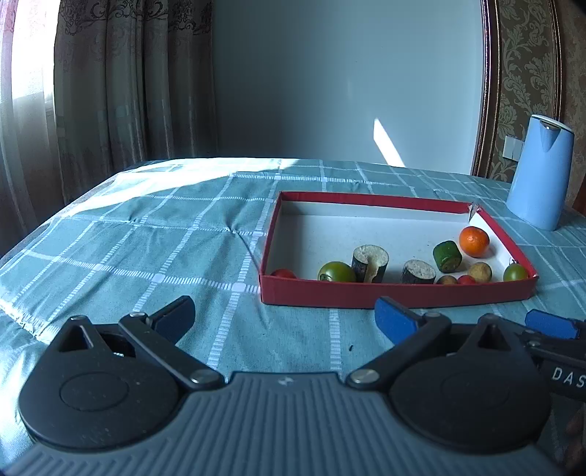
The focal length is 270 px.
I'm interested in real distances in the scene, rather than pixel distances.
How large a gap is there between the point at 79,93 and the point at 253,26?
0.800 metres

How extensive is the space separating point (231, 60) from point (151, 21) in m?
0.464

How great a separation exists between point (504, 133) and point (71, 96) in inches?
60.19

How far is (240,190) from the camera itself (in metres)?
0.462

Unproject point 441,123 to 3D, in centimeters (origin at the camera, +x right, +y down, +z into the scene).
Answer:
(62.6, -43.5, 90.0)

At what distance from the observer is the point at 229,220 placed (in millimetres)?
362

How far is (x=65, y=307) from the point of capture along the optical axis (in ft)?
0.656

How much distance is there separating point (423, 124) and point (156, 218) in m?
1.024

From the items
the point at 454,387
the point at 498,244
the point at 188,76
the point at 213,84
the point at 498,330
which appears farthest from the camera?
the point at 213,84

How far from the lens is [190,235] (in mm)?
331

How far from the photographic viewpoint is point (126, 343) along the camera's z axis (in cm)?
8.1

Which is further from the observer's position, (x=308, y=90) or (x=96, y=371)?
(x=308, y=90)

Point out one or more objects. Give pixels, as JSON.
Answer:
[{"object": "shallow red cardboard tray", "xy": [395, 291]}]

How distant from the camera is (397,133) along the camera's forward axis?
0.999 meters

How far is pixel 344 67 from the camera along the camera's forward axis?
37.52 inches

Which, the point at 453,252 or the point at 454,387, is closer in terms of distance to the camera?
the point at 454,387

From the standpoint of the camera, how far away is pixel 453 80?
31.45 inches

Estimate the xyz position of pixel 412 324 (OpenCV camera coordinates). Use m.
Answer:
(0.049, 0.035, 0.093)
